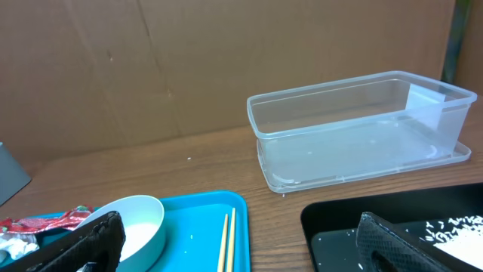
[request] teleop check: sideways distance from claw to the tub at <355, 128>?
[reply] That's 15.9 cm right.
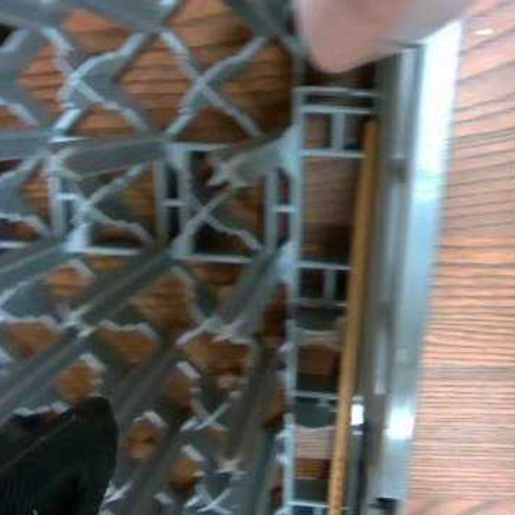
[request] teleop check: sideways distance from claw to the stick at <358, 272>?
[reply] That's 1.6 cm right.
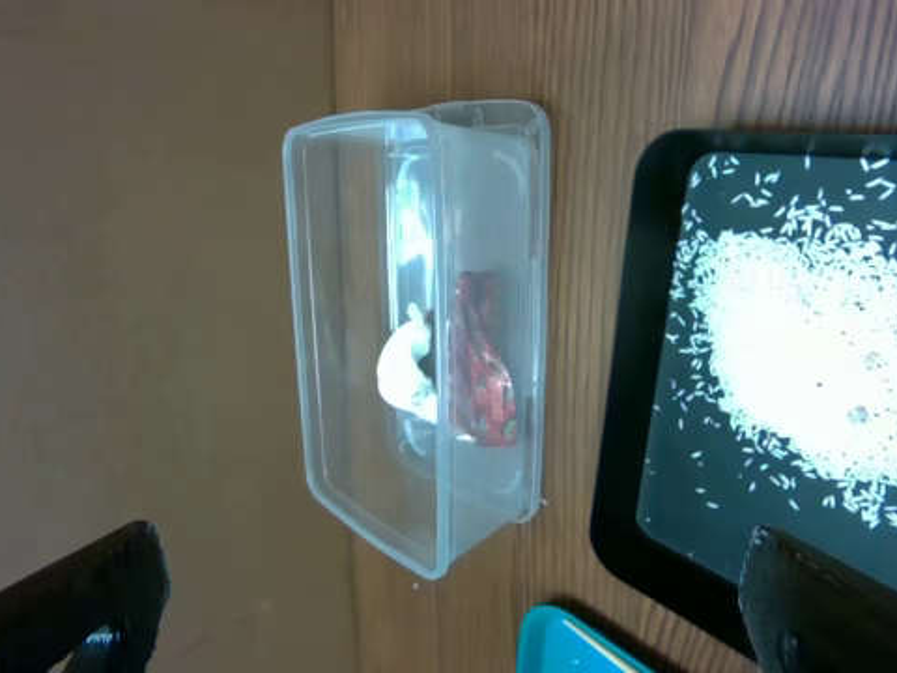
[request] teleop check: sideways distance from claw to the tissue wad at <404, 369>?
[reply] That's 4.3 cm left.
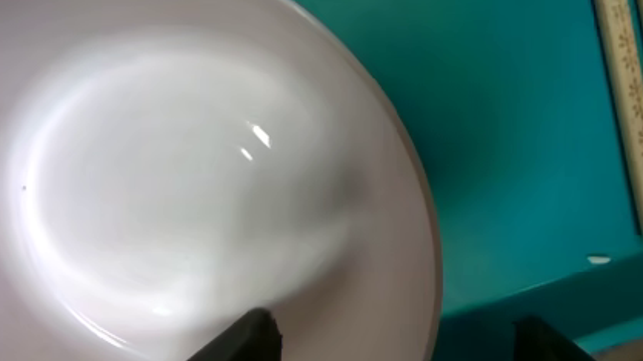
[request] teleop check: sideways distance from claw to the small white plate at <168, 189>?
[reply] That's 5.9 cm left.
